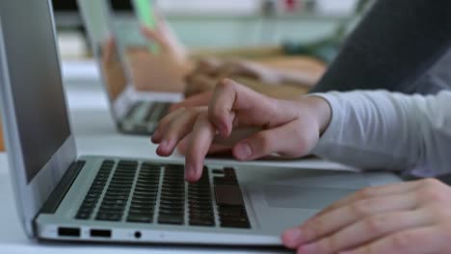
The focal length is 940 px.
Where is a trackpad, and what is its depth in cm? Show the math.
Location: (303, 196)
Edges: (265, 196), (356, 190)
Size in the image = sqrt((356 - 265)^2 + (196 - 190)^2) = 91 px
Actual size ≈ 6.3 cm
Depth = focal length * actual size / size in the image = 940 * 6.3 / 91 = 65.1 cm
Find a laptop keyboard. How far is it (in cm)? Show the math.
Location: (164, 196)
Edges: (87, 192), (243, 202)
Size in the image = sqrt((243 - 87)^2 + (202 - 192)^2) = 156 px
Actual size ≈ 10.0 cm
Depth = focal length * actual size / size in the image = 940 * 10.0 / 156 = 60.3 cm
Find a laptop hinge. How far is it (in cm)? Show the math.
Location: (62, 188)
Edges: (44, 213), (81, 161)
Size in the image = sqrt((81 - 44)^2 + (213 - 161)^2) = 64 px
Actual size ≈ 4.1 cm
Depth = focal length * actual size / size in the image = 940 * 4.1 / 64 = 60.2 cm
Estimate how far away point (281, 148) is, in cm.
64.5
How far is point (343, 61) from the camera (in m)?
0.853
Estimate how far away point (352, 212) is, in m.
0.562
